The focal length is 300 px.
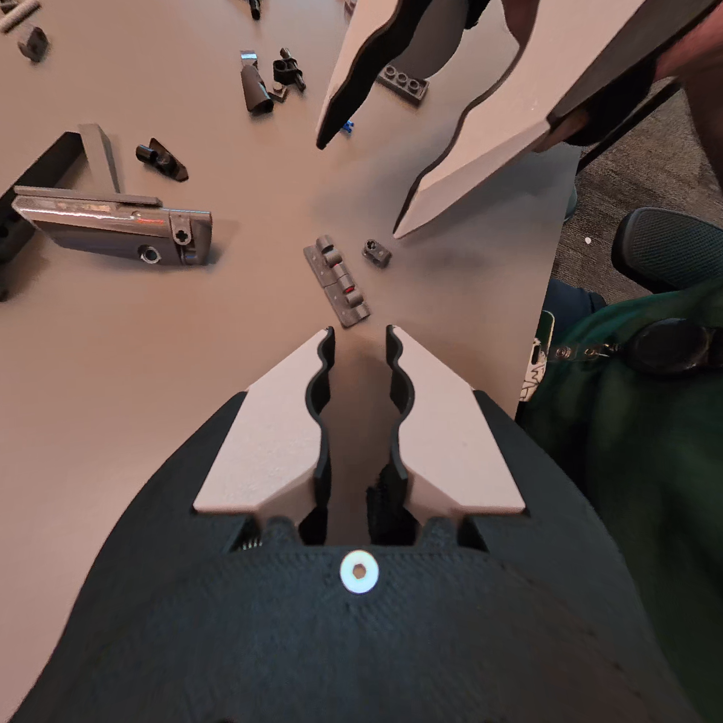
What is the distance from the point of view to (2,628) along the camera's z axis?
0.121m

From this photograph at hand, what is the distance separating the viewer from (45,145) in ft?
0.476

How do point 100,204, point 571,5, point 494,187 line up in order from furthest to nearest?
point 494,187 → point 100,204 → point 571,5

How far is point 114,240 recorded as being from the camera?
13.1cm

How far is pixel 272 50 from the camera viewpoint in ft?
0.566

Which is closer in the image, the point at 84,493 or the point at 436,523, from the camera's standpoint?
the point at 436,523

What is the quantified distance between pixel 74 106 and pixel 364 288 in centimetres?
16.8

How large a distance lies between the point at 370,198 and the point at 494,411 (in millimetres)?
142

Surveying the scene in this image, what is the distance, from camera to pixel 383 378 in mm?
162

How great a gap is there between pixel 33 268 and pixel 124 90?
0.101m

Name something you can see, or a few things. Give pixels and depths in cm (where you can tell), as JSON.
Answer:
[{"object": "pale tabletop", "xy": [117, 391], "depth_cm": 13.9}, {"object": "grey hinge strip", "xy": [337, 281], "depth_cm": 16.2}, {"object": "dark mesh chair", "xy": [673, 250]}, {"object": "tiny connector", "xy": [376, 253], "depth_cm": 16.2}, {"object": "black badge reel", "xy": [669, 352], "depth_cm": 14.6}]

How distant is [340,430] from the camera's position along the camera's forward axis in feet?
0.507

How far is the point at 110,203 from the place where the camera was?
0.126 meters

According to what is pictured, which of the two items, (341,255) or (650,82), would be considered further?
(341,255)

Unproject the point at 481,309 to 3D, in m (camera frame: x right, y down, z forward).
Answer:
(0.070, -0.030, 0.177)

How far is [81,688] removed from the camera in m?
0.038

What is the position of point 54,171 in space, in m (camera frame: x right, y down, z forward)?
(-0.141, -0.087, 0.139)

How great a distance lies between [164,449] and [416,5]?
0.202m
